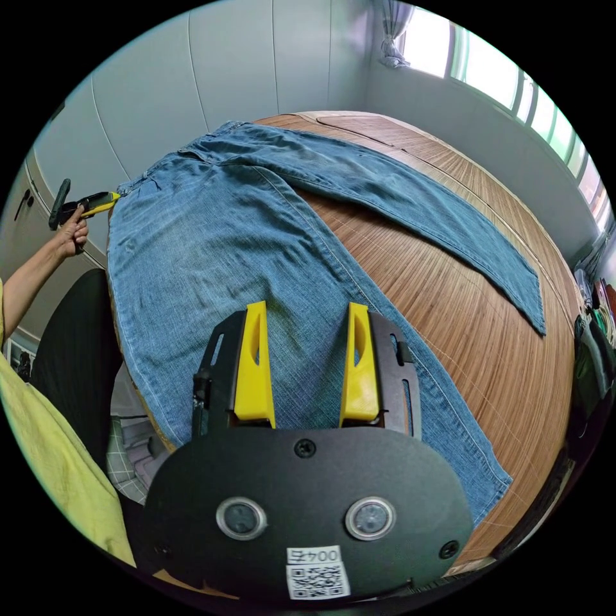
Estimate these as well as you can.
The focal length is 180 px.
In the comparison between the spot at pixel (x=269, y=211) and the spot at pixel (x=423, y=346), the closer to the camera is the spot at pixel (x=423, y=346).
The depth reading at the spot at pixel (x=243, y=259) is 19.7 centimetres.
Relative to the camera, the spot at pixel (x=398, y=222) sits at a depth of 22.2 centimetres.
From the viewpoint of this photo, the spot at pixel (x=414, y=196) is 26.0 centimetres away.
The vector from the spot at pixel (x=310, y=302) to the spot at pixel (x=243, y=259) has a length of 9.5 centimetres.
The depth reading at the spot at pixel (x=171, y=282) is 18.6 centimetres.
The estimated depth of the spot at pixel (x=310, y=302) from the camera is 17.6 centimetres.
